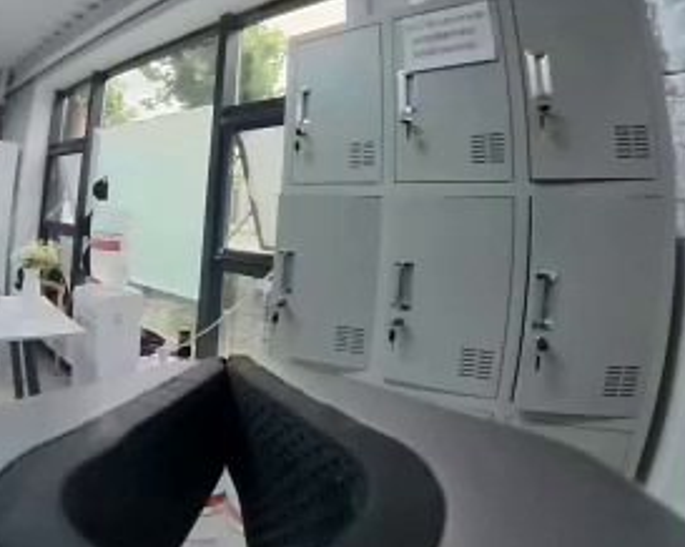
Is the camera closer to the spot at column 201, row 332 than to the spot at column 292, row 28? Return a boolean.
false

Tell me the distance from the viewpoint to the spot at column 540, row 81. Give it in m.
0.73 m

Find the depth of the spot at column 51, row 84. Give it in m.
2.89 m

